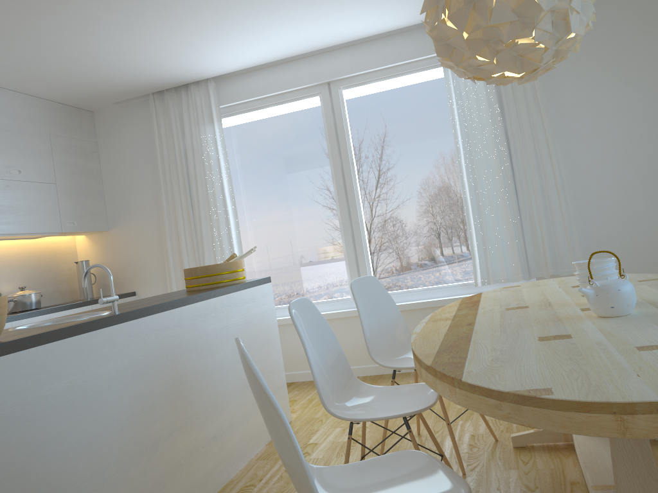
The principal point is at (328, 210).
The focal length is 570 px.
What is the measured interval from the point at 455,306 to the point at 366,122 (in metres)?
2.47

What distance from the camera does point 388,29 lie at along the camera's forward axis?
14.7 ft

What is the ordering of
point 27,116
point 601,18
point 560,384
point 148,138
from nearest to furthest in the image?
point 560,384, point 601,18, point 27,116, point 148,138

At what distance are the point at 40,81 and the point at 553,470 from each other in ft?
14.2

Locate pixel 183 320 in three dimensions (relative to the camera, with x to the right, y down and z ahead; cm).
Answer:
(-69, 52, 271)

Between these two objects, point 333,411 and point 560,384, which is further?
point 333,411

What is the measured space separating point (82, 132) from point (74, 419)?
384 cm

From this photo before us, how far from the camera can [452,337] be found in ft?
6.20

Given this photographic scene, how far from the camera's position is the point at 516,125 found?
4259mm

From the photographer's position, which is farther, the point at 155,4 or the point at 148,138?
the point at 148,138

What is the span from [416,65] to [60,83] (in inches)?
113

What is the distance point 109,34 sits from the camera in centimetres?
378

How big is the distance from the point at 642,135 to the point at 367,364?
2.70 m

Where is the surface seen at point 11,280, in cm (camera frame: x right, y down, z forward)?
(-262, 58, 469)

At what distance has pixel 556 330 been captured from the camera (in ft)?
5.69

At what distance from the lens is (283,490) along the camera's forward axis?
104 inches

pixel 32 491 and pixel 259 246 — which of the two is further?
pixel 259 246

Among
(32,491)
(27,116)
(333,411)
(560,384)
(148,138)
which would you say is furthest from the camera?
(148,138)

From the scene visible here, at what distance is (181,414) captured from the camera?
257cm

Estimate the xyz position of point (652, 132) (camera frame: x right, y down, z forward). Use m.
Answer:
(2.31, -0.56, 4.06)

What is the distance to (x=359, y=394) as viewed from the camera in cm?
233

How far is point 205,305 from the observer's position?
2.92 m

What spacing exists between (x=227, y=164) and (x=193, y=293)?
210 cm
